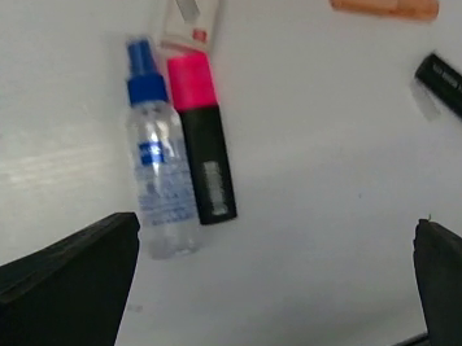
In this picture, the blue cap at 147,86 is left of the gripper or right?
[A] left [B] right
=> A
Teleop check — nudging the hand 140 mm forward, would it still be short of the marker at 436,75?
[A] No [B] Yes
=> B
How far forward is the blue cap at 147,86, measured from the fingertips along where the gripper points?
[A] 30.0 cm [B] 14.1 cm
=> B
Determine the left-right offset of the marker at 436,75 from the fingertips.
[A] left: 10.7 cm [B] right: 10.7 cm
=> B
